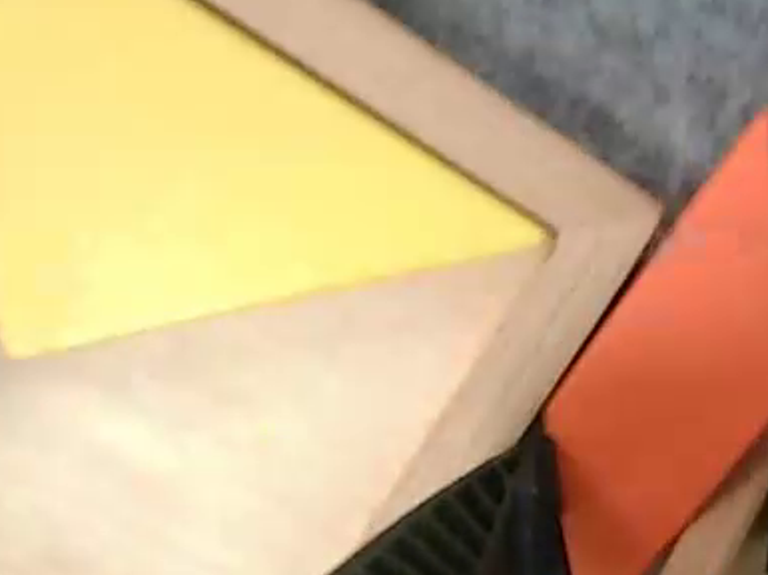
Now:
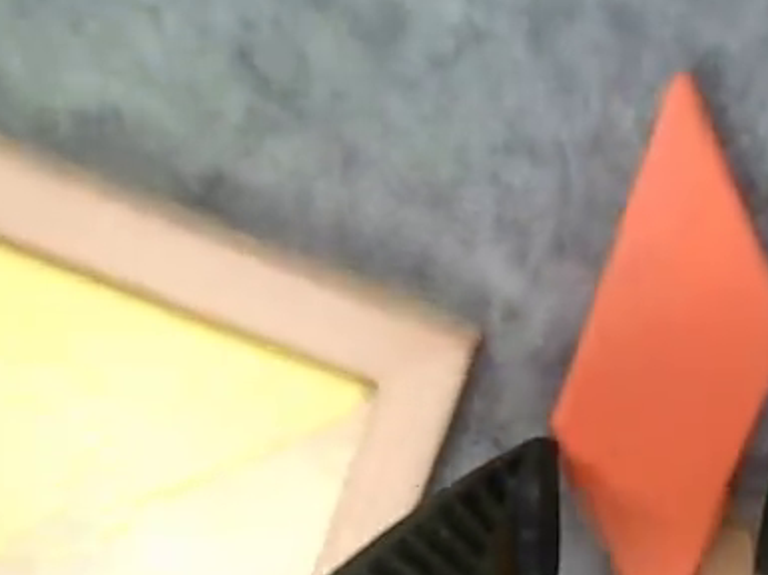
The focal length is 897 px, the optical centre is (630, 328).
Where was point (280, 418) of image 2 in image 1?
[437, 245]
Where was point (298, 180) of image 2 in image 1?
out of view
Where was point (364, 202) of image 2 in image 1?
[562, 34]
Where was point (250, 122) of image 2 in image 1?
out of view
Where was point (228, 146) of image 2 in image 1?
out of view
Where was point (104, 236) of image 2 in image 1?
[289, 18]
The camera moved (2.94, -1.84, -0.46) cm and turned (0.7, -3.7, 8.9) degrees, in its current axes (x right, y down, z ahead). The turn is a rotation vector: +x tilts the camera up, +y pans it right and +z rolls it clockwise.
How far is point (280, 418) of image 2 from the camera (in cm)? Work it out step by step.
In image 1: (437, 245)
Lens distortion: small
With the camera's turn undone = (437, 245) rotated by (-0.7, 3.7, -8.9) degrees = (487, 283)
Disparity in x = 487 - 280 = 207 px
Pixels from centre = 487 - 630 = -143 px
Depth = (focal length * move right - pixels from centre * move ahead) / disparity = (897 * 2.94 - (-143) * (-0.46)) / 207 = (2637.18 - 65.78) / 207 = 2571.4 / 207 = 12.4 cm
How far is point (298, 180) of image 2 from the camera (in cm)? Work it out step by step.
In image 1: out of view, so can't triangulate
Depth ≈ 12.2 cm
